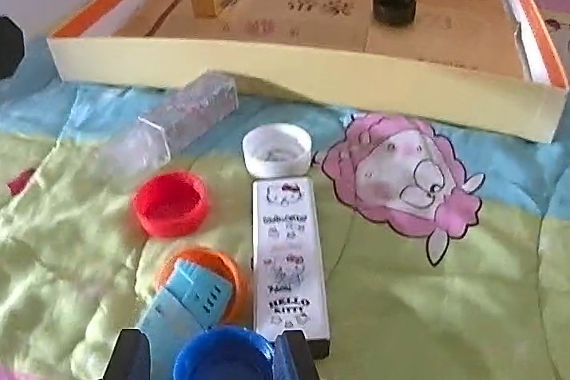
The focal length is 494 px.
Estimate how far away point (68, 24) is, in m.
0.298
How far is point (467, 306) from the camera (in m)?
0.161
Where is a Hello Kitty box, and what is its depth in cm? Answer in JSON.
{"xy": [290, 257], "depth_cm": 17.5}
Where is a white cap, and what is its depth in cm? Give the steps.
Position in the image: (277, 149)
Edge pixels: (243, 153), (311, 148)
Size in the image = √((311 − 243)² + (153 − 148)²) = 68 px
Real size ≈ 3.1 cm
Depth = focal length × real size / size in the image = 494 × 3.1 / 68 = 22.5 cm
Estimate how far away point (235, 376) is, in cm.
13.8
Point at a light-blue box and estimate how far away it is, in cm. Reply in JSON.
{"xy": [185, 309], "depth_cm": 15.7}
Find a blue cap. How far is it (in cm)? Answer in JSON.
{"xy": [225, 377], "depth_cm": 13.9}
